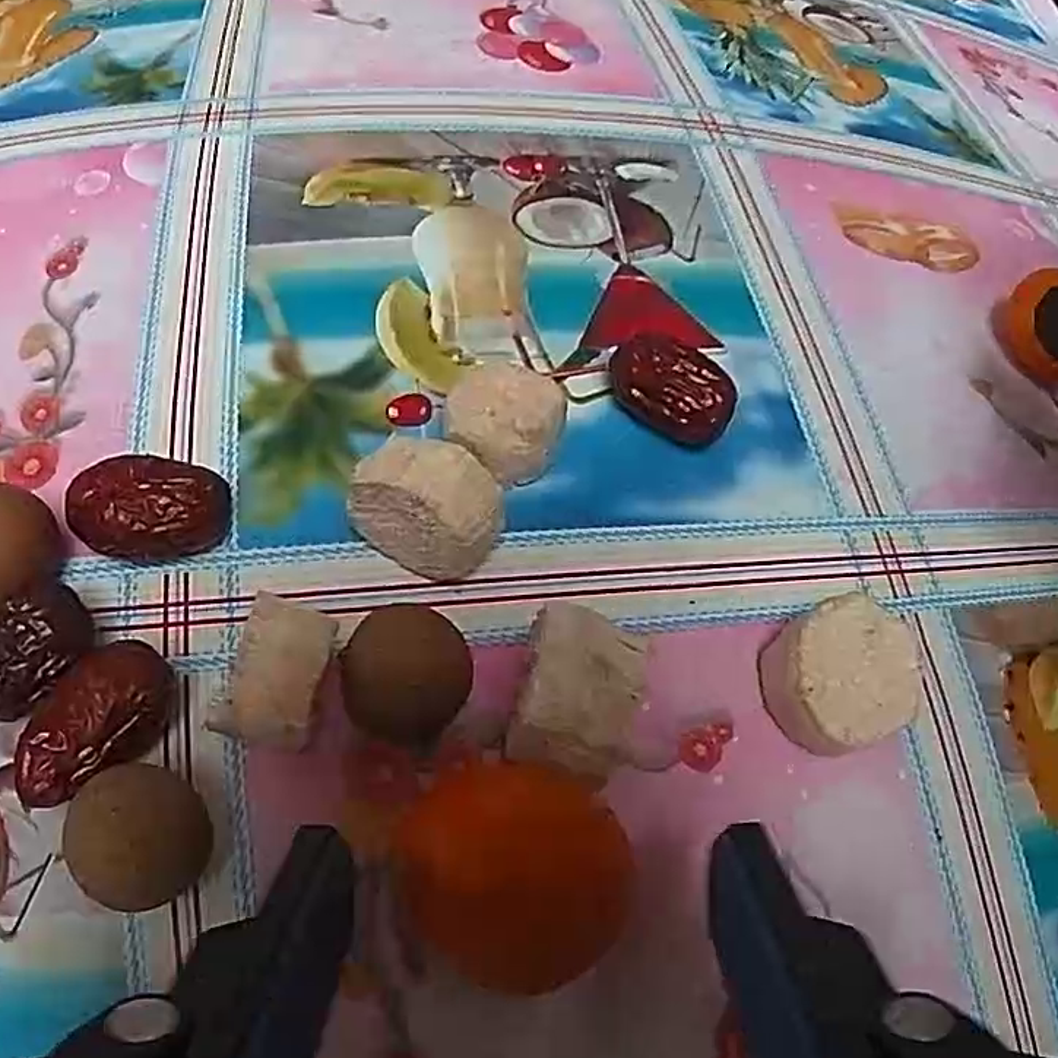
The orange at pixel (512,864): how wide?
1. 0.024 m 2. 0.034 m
2. 0.034 m
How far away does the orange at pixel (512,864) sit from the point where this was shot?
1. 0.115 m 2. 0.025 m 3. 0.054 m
1. 0.115 m
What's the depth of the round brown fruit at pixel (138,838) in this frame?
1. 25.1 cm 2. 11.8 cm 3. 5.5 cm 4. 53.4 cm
2. 11.8 cm
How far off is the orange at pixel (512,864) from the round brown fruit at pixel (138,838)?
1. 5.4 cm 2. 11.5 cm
1. 5.4 cm
